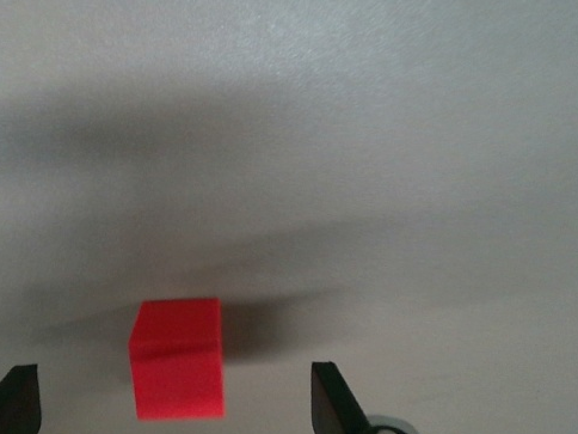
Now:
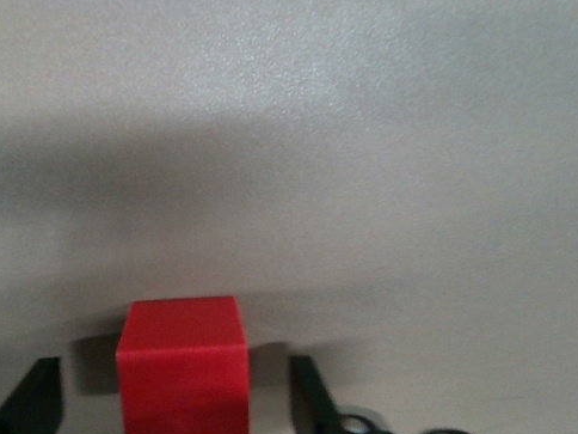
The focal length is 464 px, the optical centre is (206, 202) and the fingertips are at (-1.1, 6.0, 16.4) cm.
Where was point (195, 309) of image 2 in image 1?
[189, 306]
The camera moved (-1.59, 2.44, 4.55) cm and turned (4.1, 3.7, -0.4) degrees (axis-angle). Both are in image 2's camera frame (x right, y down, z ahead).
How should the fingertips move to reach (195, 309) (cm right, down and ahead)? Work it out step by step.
Match in image 1: (189, 306)
Lens distortion: small
Corrected for the turn = (189, 306) rotated by (-4.1, -3.7, 0.4) degrees = (157, 342)
Shift in x = 157 − 195 = -38 px
Pixels from centre = 157 − 206 = -49 px
Depth = (focal length × move right − pixels from centre × move ahead) ÷ shift = (464 × (-1.59) − (-49) × 4.55) ÷ (-38) = (-737.76 − (-222.95)) ÷ (-38) = -514.81 ÷ (-38) = 13.5 cm
Right of the camera = (x − centre x) × depth ÷ focal length = (195 − 206) × 13.5 ÷ 464 = -0.3 cm
Down from the camera = (y − centre y) × depth ÷ focal length = (309 − 202) × 13.5 ÷ 464 = 3.1 cm
Offset = (right, down, depth) − fingertips = (-0.3, 3.1, 13.5) − (-1.1, 6.0, 16.4) = (0.8, -2.9, -2.9) cm
Between the fingers? no
